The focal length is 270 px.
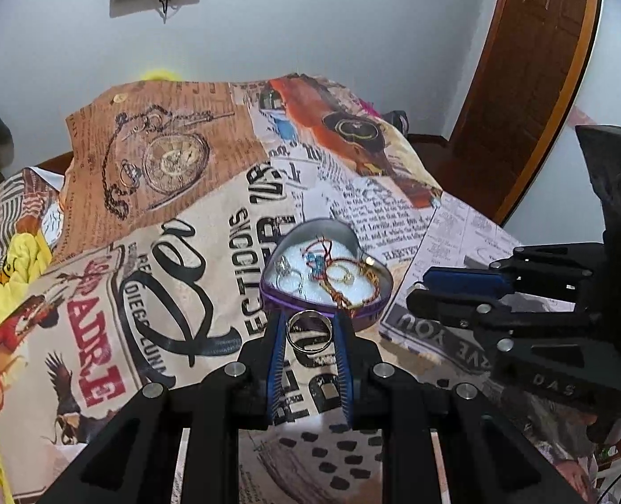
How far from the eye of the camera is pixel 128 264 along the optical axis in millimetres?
223

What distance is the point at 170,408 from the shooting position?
6.3 cm

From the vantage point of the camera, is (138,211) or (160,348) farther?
(138,211)

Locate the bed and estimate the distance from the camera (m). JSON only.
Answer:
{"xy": [177, 274], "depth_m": 0.236}

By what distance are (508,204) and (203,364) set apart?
53.60 inches

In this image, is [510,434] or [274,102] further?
[274,102]

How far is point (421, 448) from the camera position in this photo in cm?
4.8

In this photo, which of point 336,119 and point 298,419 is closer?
point 298,419

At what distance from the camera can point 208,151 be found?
43.4 cm

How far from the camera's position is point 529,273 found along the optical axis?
121mm

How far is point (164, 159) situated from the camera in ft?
1.38

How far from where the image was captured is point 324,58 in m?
1.20

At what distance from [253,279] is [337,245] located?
8.0 cm

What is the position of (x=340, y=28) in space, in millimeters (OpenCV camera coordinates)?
(156, -1173, 1073)

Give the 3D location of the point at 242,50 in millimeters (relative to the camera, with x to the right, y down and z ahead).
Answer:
(-323, -957, 1016)

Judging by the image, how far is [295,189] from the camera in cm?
32.7

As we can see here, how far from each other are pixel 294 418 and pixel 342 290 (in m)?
0.10

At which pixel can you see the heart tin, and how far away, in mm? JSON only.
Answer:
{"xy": [293, 303], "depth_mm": 189}

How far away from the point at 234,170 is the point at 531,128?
1.87 metres

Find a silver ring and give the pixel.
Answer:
[309,331]
